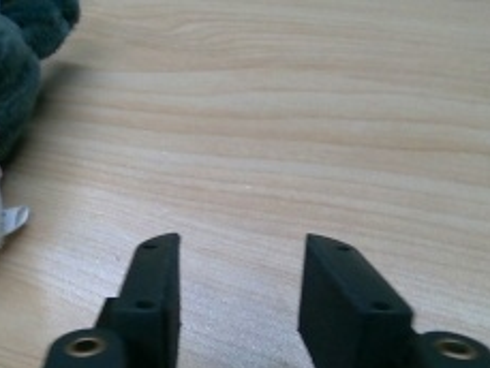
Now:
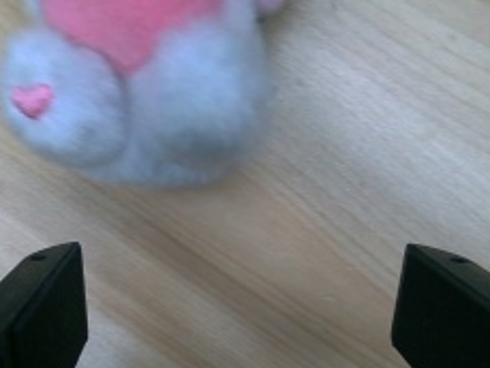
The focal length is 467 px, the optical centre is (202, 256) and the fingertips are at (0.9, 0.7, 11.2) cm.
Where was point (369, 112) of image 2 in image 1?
[115, 211]
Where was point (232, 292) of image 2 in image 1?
out of view
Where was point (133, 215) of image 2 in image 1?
out of view
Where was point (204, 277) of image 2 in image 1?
out of view
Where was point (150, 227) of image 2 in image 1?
out of view
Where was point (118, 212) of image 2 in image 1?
out of view
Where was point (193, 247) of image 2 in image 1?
out of view
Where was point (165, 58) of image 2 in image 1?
out of view
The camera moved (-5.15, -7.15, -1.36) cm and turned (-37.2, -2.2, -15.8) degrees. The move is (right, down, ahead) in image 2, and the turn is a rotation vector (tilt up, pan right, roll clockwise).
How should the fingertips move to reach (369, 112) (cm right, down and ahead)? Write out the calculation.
Match in image 1: (115, 211)
Lens distortion: small
Without the rotation = (115, 211) rotated by (37.2, 2.2, 15.8) degrees = (180, -201)
Disparity in y = -201 - 112 = -313 px
Pixels from centre = -201 - 256 = -457 px
Depth = (focal length · move down - pixels from centre · move ahead) / disparity = (467 · (-7.15) - (-457) · (-1.36)) / (-313) = (-3339.05 - 621.52) / (-313) = -3960.57 / (-313) = 12.7 cm
Right of the camera = (x - centre x) · depth / focal length = (369 - 202) · 12.7 / 467 = 4.5 cm
Down from the camera = (y - centre y) · depth / focal length = (112 - 256) · 12.7 / 467 = -3.9 cm
From the fingertips = (right, down, depth) - fingertips = (4.5, -3.9, 12.7) - (0.9, 0.7, 11.2) = (3.6, -4.6, 1.5) cm
Would the fingertips close on that exact spot? no
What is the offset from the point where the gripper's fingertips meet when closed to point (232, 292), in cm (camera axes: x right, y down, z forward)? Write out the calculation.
Match in image 1: out of view, so can't triangulate
Estimated depth ≈ 12.9 cm
Right of the camera = (x - centre x) · depth / focal length = (232 - 202) · 12.9 / 467 = 0.8 cm
Down from the camera = (y - centre y) · depth / focal length = (292 - 256) · 12.9 / 467 = 1.0 cm
From the fingertips = (right, down, depth) - fingertips = (0.8, 1.0, 12.9) - (0.9, 0.7, 11.2) = (-0.1, 0.3, 1.7) cm
Would the fingertips close on that exact spot? maybe
